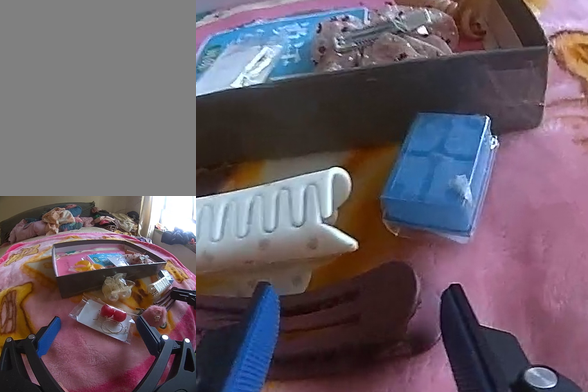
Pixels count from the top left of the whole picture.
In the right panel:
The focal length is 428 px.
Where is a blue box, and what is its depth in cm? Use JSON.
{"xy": [440, 174], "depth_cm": 13.8}
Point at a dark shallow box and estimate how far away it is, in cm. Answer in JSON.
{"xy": [294, 126], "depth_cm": 17.5}
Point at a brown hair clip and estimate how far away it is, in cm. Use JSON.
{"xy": [336, 324], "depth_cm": 12.9}
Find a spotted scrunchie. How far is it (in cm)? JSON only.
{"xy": [385, 39], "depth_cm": 18.7}
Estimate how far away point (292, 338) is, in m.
0.13
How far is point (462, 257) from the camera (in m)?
0.14
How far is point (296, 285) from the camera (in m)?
0.15
